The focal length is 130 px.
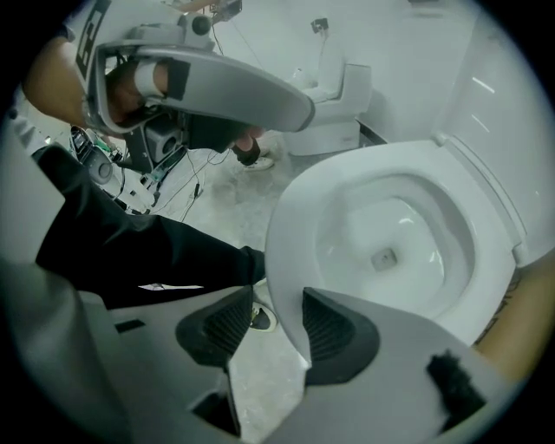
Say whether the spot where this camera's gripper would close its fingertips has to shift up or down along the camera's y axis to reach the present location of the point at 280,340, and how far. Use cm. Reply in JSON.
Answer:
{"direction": "down", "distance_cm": 46.8}

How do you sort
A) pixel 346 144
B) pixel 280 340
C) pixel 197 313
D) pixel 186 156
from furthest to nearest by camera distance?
pixel 186 156, pixel 346 144, pixel 280 340, pixel 197 313

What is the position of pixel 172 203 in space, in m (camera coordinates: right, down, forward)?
(-1.163, -0.212, 1.189)

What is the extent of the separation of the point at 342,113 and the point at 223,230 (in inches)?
40.65

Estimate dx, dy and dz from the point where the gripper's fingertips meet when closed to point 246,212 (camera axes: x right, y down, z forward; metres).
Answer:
(-0.191, -0.120, 0.689)

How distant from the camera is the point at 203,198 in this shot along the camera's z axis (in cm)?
102.0

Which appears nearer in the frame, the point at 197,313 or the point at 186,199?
the point at 197,313

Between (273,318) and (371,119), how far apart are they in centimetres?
143.6

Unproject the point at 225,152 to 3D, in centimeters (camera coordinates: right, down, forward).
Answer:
(-59.7, -80.1, 131.7)

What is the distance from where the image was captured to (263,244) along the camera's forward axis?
65.5 cm

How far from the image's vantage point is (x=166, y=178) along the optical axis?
1.669 meters

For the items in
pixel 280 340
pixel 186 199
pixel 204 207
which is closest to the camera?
pixel 280 340

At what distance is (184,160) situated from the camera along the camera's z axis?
1.707 m

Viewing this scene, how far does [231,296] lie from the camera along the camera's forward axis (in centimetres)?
8.6

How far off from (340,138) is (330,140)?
0.237 feet

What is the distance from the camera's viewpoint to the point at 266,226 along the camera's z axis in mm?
699

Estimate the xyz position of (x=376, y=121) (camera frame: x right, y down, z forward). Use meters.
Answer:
(0.720, -0.742, 0.679)

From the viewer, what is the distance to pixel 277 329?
19.27 inches

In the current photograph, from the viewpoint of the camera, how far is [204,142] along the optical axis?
104 millimetres

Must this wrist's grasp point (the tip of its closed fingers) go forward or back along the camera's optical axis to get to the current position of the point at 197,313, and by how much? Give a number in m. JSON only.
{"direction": "back", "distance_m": 0.051}

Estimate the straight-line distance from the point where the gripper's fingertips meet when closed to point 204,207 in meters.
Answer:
1.044

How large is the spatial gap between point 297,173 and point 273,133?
76.3 cm

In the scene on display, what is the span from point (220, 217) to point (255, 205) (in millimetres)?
262

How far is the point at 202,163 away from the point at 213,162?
23.9cm

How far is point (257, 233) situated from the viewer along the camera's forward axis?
2.282 ft

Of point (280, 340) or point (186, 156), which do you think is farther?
point (186, 156)
